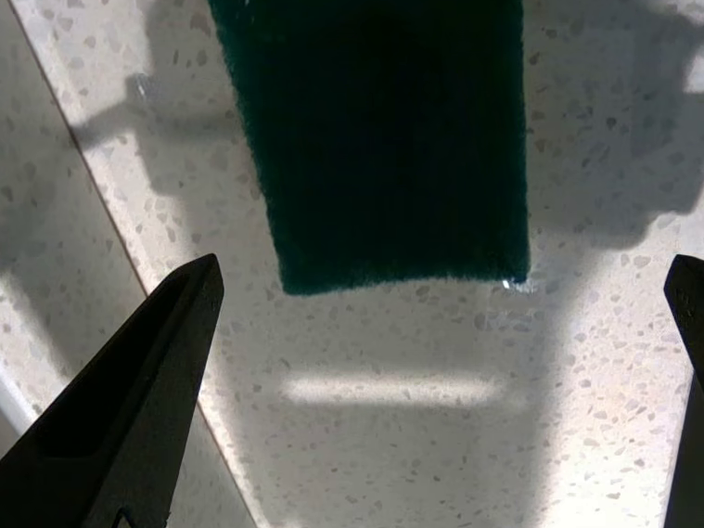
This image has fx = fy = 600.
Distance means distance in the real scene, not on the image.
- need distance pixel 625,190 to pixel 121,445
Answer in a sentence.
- Measured point to point, pixel 625,190 and pixel 121,445 are 12.1 cm apart.
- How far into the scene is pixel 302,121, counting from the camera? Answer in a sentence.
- In camera coordinates, pixel 302,121 has a depth of 11.9 cm.
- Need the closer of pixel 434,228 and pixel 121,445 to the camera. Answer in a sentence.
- Looking at pixel 434,228 and pixel 121,445, the camera sits closer to pixel 121,445.
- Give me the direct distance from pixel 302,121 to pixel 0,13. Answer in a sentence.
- The vector from pixel 302,121 to pixel 0,13 has a length of 6.7 cm.
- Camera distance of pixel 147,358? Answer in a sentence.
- The distance from the camera to pixel 147,358 is 9.4 cm.
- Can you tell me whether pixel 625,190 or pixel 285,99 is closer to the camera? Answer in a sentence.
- Comparing how far pixel 625,190 and pixel 285,99 are from the camera, the nearer is pixel 285,99.
